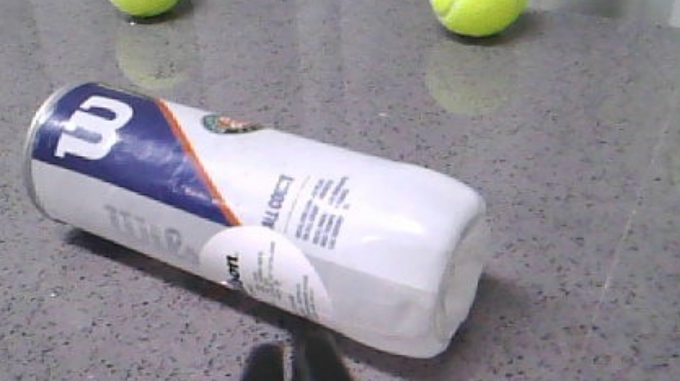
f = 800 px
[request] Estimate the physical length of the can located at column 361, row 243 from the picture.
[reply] ~20.9 cm.
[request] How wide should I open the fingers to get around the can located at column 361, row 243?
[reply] ~6.8 cm.
